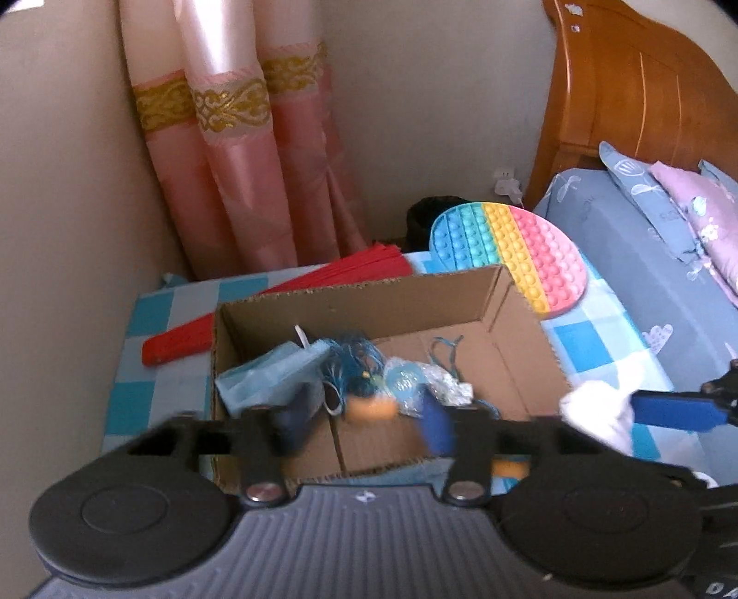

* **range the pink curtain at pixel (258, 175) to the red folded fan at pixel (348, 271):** 0.151 m
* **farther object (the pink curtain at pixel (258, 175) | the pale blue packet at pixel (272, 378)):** the pink curtain
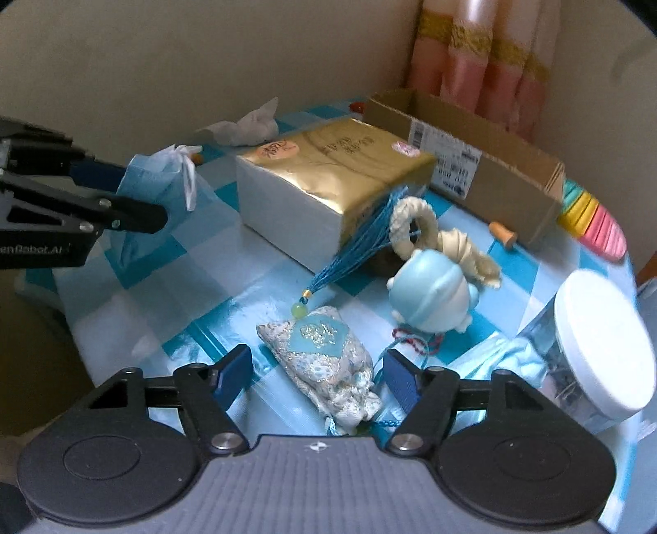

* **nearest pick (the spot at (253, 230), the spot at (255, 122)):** the spot at (253, 230)
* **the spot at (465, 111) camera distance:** 0.321 m
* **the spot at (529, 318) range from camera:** 0.201 m
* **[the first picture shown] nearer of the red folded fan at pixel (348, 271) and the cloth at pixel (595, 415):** the cloth
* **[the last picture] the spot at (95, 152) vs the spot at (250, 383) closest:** the spot at (250, 383)
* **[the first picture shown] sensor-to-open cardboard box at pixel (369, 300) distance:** 0.262 m
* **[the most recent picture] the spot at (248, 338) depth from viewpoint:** 0.174 m
